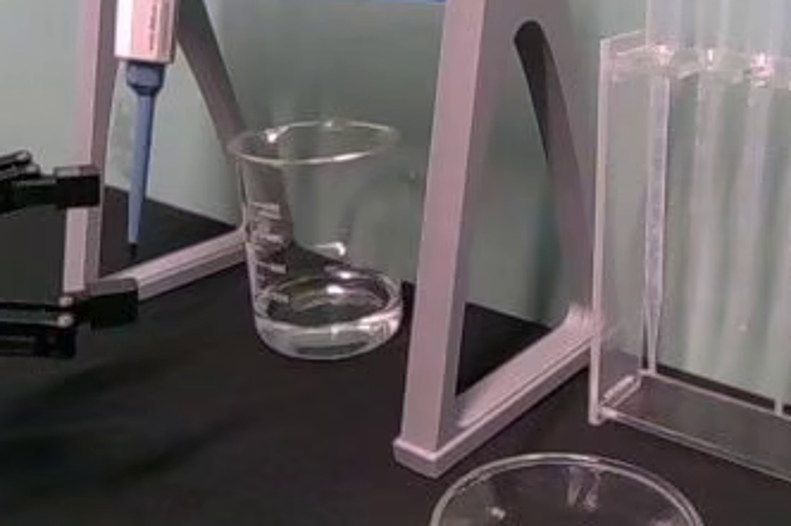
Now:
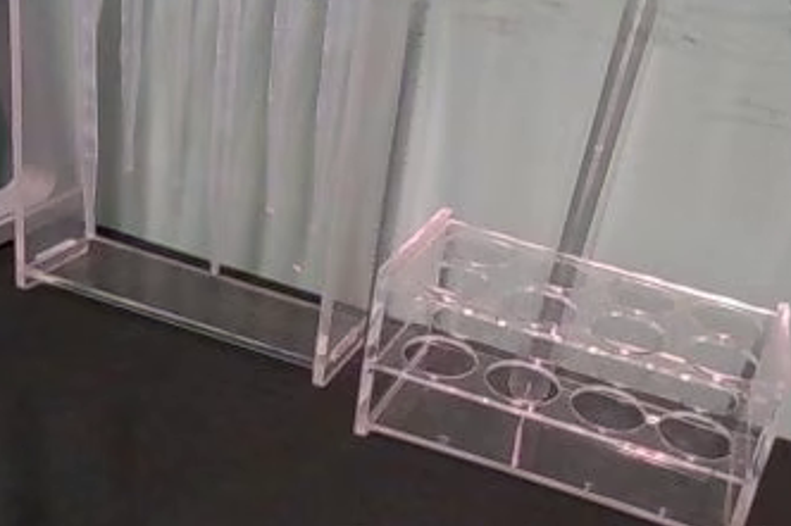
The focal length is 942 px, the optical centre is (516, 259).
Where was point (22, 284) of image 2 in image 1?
[594, 420]
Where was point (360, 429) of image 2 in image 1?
out of view
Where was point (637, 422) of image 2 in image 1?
out of view
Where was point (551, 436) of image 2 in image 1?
out of view
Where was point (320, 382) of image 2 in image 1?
out of view
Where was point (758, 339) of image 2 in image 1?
out of view
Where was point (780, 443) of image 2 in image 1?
out of view
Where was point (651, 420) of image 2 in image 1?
out of view
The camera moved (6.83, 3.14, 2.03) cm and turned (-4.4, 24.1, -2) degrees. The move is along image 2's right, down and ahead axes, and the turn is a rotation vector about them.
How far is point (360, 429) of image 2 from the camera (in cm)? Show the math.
In image 1: out of view, so can't triangulate
Depth ≈ 37.8 cm
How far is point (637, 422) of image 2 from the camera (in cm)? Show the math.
In image 1: out of view, so can't triangulate
Depth ≈ 41.1 cm
